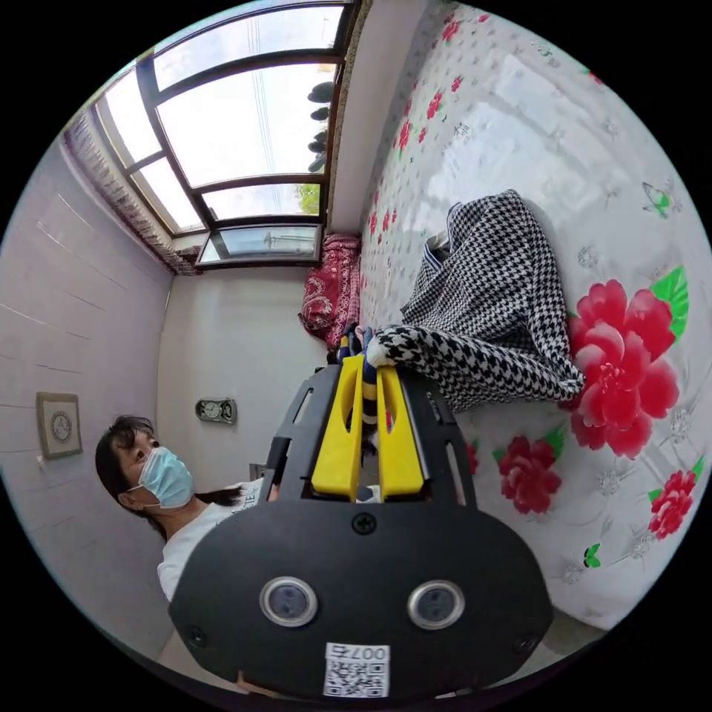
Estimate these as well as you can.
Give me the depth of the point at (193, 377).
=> Approx. 208 centimetres.
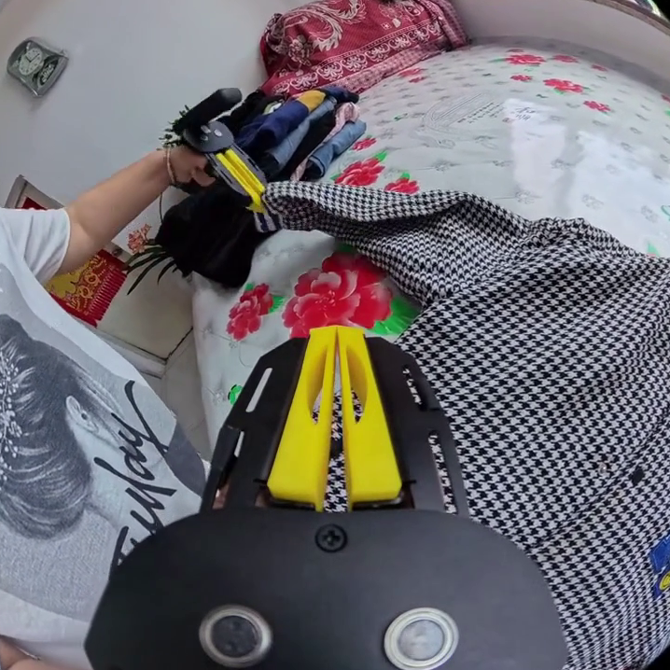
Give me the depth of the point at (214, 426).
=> Approx. 37 centimetres.
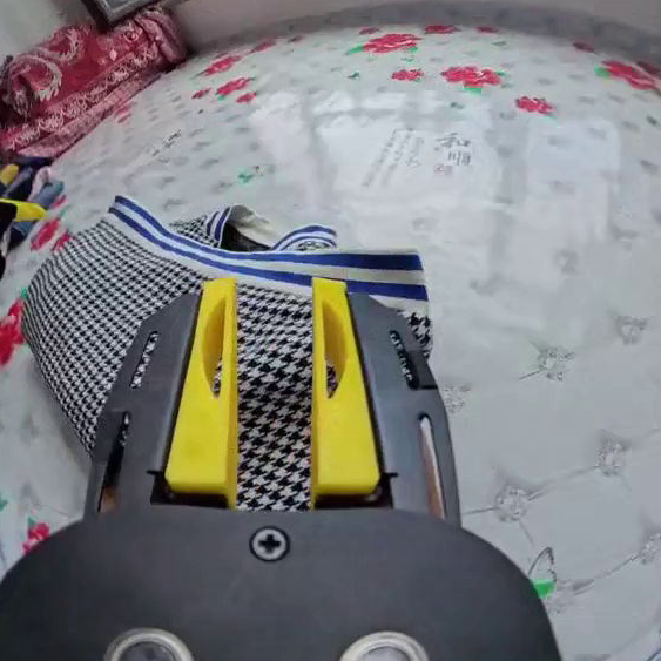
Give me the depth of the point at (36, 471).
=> Approx. 30 centimetres.
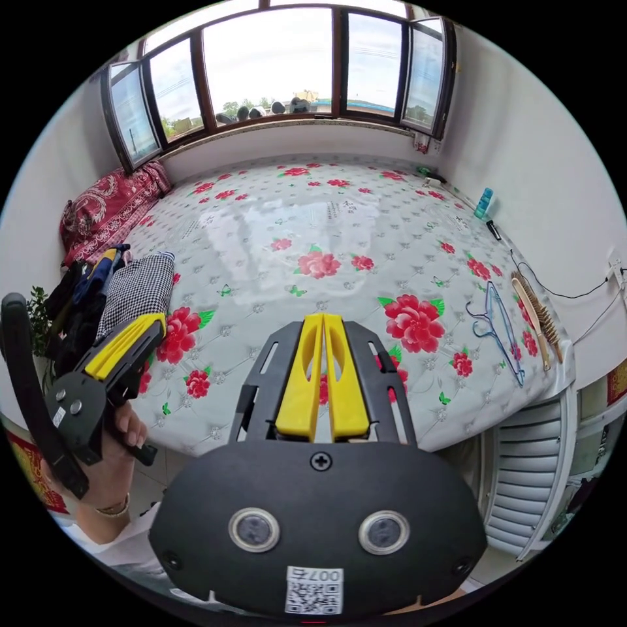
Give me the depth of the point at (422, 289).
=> Approx. 53 centimetres.
